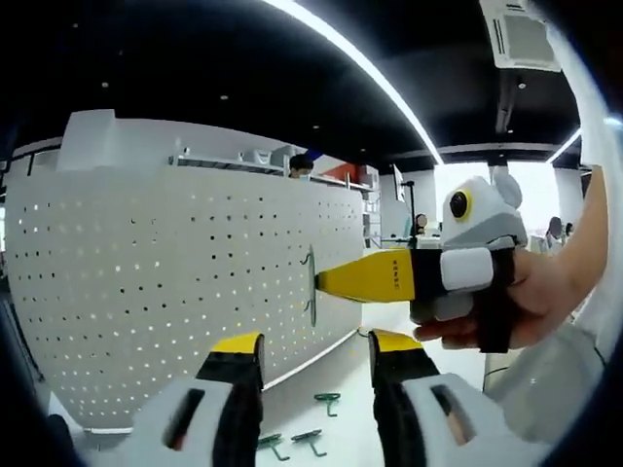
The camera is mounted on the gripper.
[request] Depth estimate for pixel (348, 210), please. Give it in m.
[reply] Depth: 0.462 m.
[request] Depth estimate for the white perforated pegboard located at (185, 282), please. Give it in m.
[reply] Depth: 0.213 m.
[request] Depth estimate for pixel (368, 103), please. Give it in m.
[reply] Depth: 2.563 m.
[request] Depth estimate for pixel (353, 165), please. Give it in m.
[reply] Depth: 4.739 m.
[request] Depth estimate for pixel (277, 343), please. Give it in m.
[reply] Depth: 0.321 m.
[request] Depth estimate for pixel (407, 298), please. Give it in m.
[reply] Depth: 0.090 m.
